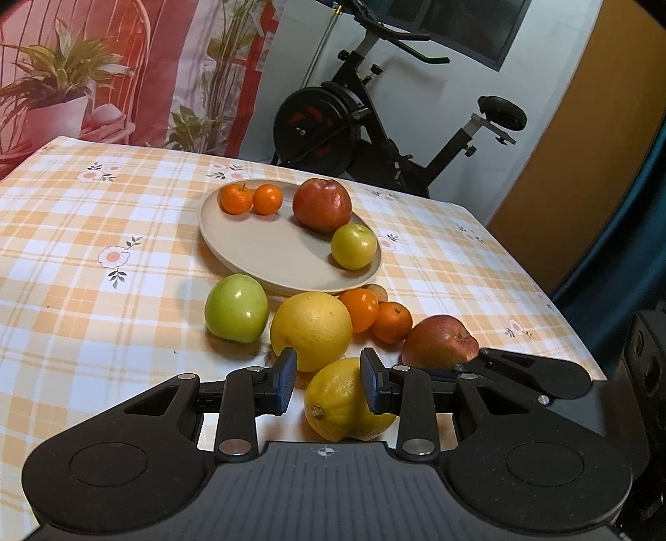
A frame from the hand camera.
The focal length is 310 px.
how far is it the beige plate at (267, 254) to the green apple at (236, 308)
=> That's roughly 11.6 cm.
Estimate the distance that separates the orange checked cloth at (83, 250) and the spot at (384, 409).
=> It comes to 28.1 cm.
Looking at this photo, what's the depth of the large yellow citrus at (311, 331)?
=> About 19.5 cm from the camera.
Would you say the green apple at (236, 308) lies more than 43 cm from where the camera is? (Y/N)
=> N
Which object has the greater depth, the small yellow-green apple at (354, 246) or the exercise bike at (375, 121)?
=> Looks like the exercise bike.
